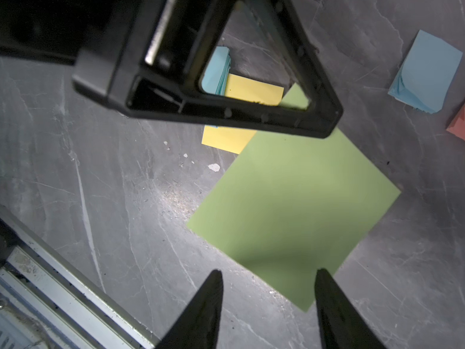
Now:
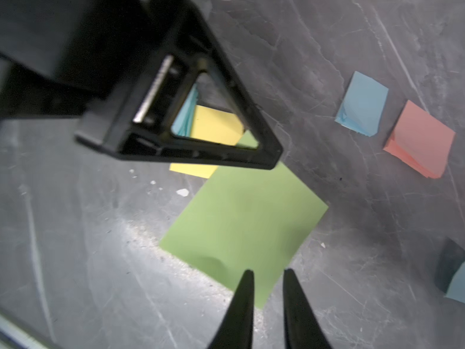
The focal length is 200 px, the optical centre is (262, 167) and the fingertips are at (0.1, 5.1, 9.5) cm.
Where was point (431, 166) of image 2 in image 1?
out of view
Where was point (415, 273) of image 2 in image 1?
out of view
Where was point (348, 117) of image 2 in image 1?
[406, 90]
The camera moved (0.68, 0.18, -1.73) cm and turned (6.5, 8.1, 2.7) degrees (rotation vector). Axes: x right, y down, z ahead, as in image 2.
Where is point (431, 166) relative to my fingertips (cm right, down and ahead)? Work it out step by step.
Match in image 1: out of view, so can't triangulate
Depth: about 24.8 cm
Right of the camera = (x - centre x) * depth / focal length = (431 - 262) * 24.8 / 200 = 21.0 cm
Down from the camera = (y - centre y) * depth / focal length = (166 - 167) * 24.8 / 200 = -0.1 cm
Offset = (right, down, depth) - fingertips = (21.0, -0.1, 24.8) - (0.1, 5.1, 9.5) = (20.9, -5.2, 15.3) cm
Would the fingertips close on that exact spot? no
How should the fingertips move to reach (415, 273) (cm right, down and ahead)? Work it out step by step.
Match in image 1: out of view, so can't triangulate
Depth: about 24.4 cm
Right of the camera: about 18.7 cm
Down from the camera: about 12.1 cm
Offset = (right, down, depth) - fingertips = (18.7, 12.1, 24.4) - (0.1, 5.1, 9.5) = (18.6, 7.0, 14.9) cm
Would the fingertips close on that exact spot? no
